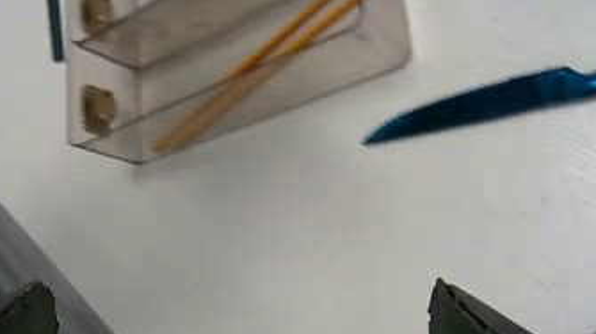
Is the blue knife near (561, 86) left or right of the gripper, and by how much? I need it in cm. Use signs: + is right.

+15.0

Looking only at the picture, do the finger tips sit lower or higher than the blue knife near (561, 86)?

lower

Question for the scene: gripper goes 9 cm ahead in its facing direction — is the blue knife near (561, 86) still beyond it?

yes

